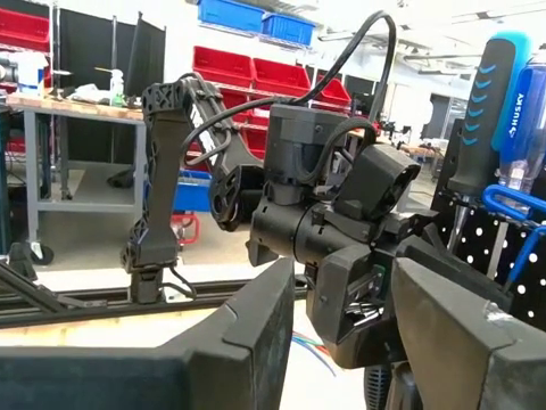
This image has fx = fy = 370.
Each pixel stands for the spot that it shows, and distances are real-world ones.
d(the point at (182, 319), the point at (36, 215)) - 202.0 centimeters
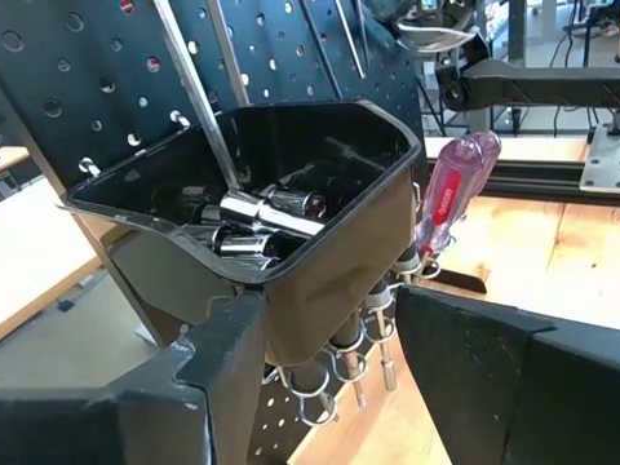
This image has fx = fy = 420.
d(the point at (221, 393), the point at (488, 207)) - 57.5 centimeters
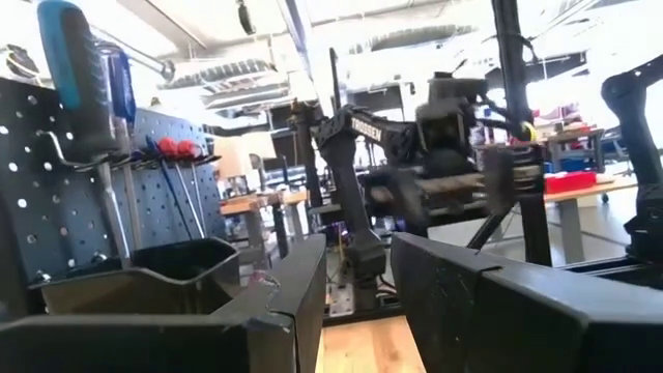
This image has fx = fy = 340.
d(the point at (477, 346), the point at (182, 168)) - 43.8 centimeters
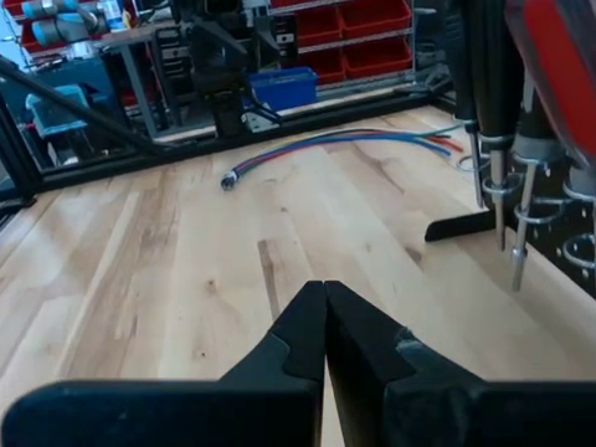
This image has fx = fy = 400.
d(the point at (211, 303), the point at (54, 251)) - 26.7 centimeters
